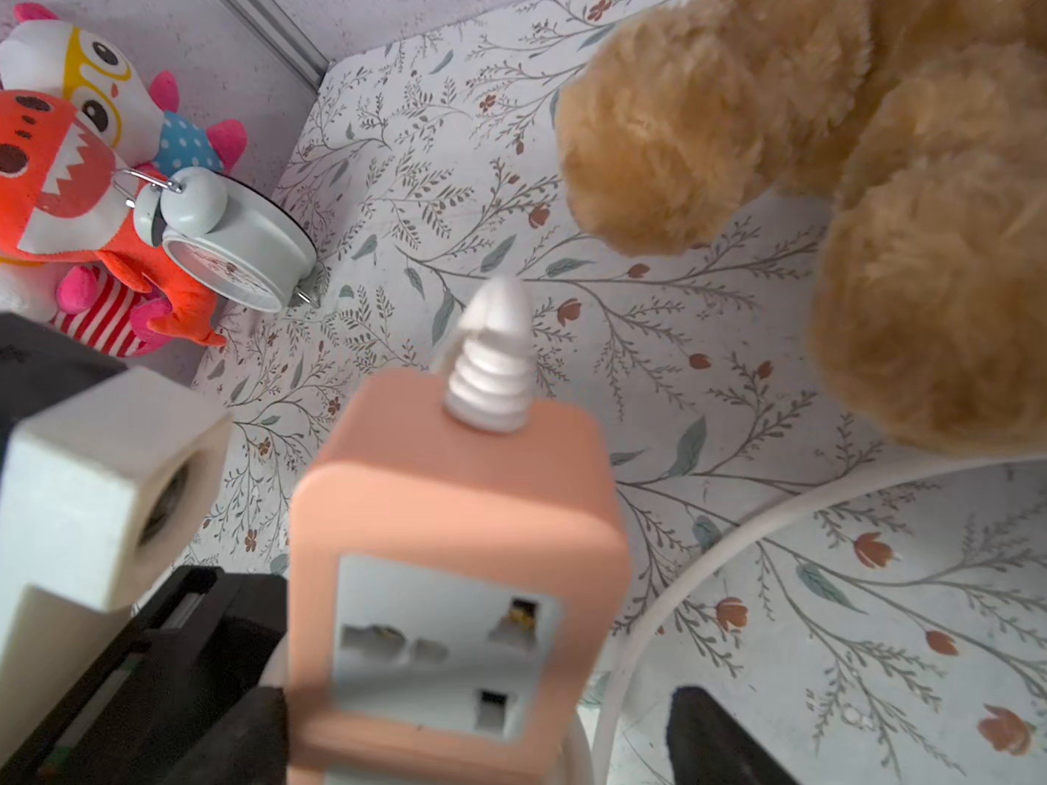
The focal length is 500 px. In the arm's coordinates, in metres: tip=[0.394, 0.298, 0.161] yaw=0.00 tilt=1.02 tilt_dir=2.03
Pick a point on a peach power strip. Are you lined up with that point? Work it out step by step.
Peach power strip: at (450, 538)
Spot straight below the gripper: (481, 718)
Gap right in the picture ≈ 0.018 m (measured in the arm's xy plane; from this camera angle, the point appears left of the landing spot)
Gap up in the picture ≈ 0.024 m
Picture right, in the arm's axes = (cos(yaw), sin(yaw)) = (cos(0.00), sin(0.00)) = (1.000, 0.000)
Picture up, in the arm's axes = (-sin(yaw), cos(yaw)) = (0.000, 1.000)
Move = gap right · picture right + gap up · picture up = 0.018 · (1.000, 0.000) + 0.024 · (0.000, 1.000) = (0.018, 0.024) m
Target = tip + move = (0.394, 0.298) + (0.018, 0.024) = (0.412, 0.322) m
Length of the move = √(0.018² + 0.024²) = 0.030 m
Lined up (within 0.02 m)? 0.030 ≥ 0.02, so no
